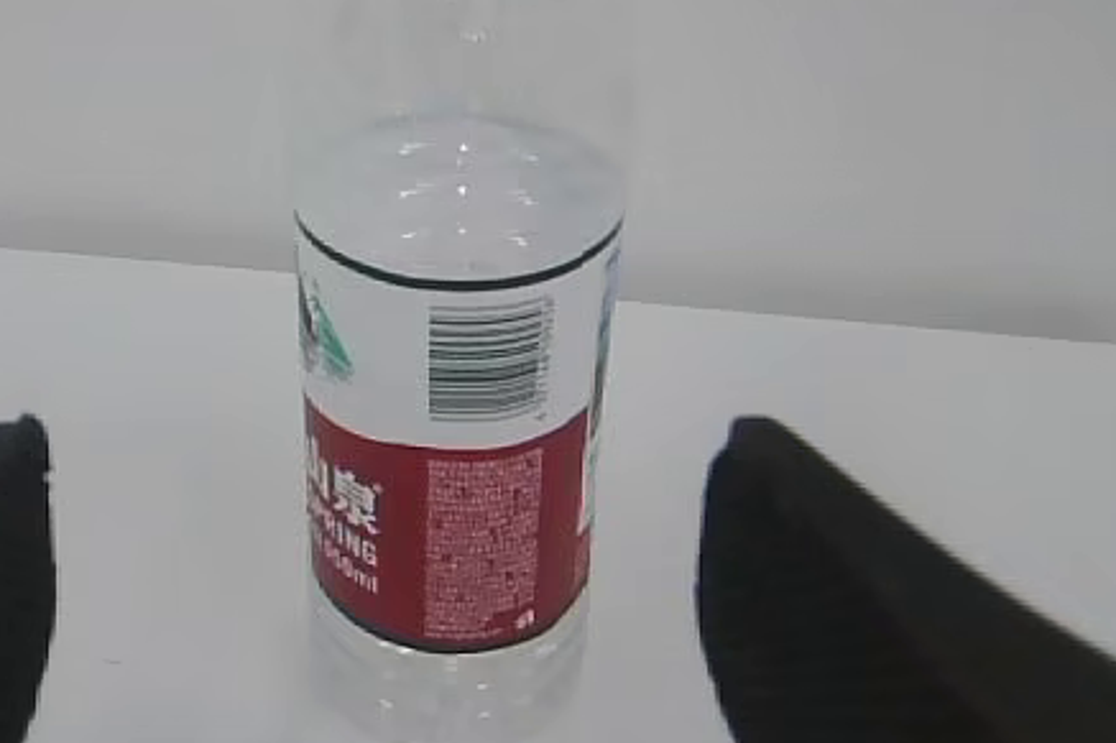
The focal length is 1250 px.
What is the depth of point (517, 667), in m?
0.266
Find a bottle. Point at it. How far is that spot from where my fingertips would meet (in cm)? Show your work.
Where the fingertips would meet: at (368, 467), depth ≈ 12.1 cm
Bottle: at (463, 77), depth ≈ 20.7 cm
Ahead = object depth − fingertip depth = 20.7 − 12.1 = 8.6 cm
Right of the fingertips ≈ 1.5 cm
Down from the fingertips ≈ -4.6 cm
Total distance = √(ahead² + right² + down²) = √(8.6² + 1.5² + (-4.6)²) = 9.9 cm
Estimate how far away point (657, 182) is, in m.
0.434
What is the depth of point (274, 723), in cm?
28.5
